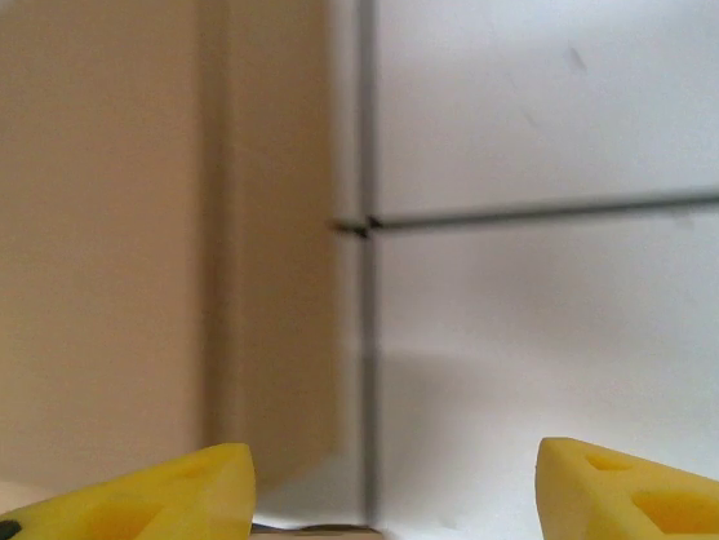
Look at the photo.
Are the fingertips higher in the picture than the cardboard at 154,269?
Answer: no
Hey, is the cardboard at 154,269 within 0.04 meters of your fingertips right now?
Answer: no
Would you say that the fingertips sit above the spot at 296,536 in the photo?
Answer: yes
